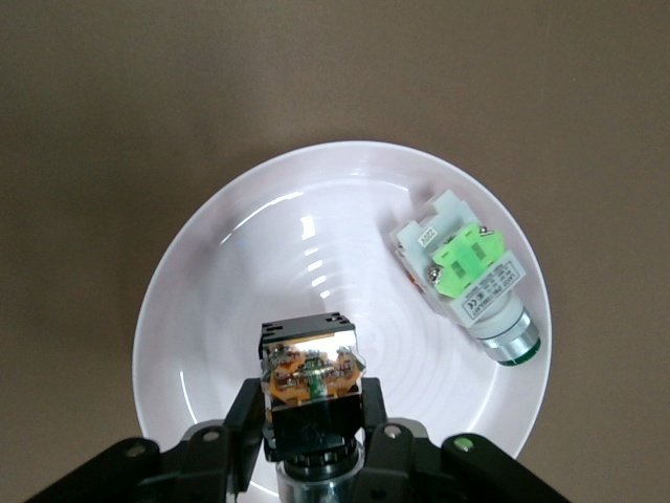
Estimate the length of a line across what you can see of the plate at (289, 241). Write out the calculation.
Actual size ~ 17.4 cm
Edge pixels: (147, 293), (548, 301)
Apparent size = sqrt((548 - 147)**2 + (301 - 293)**2) = 401 px
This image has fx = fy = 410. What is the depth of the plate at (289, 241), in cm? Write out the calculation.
Depth = focal length * actual size / apparent size = 410 * 17.4 / 401 = 17.8 cm
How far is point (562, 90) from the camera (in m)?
0.206
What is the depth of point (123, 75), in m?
0.162
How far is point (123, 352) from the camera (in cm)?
16.9
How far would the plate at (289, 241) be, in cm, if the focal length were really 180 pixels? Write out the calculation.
Depth = focal length * actual size / apparent size = 180 * 17.4 / 401 = 7.8 cm
